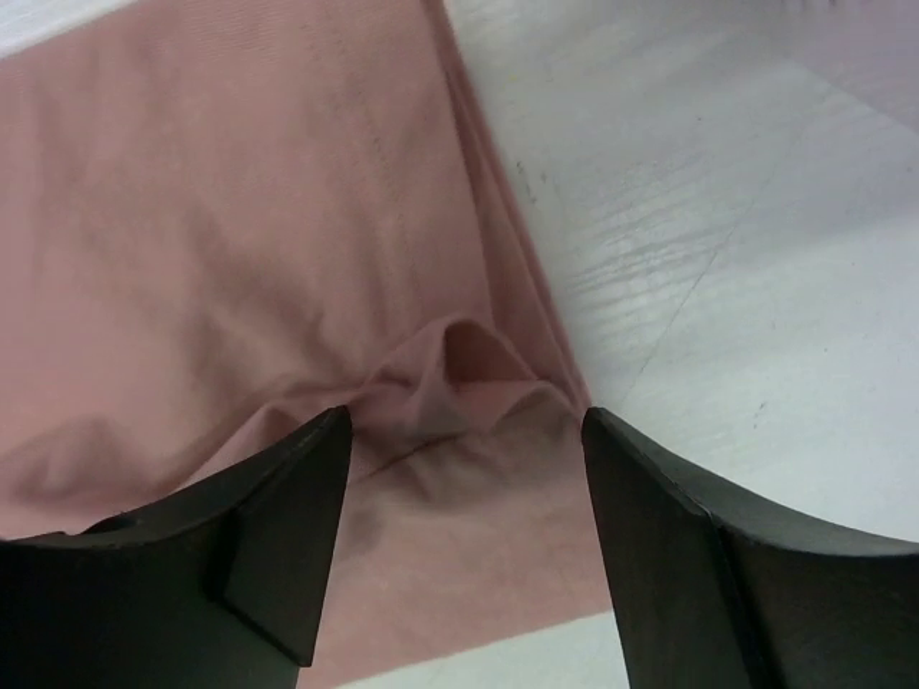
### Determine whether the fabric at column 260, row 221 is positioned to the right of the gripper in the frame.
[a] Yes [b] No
[b]

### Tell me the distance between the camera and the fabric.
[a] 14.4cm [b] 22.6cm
[a]

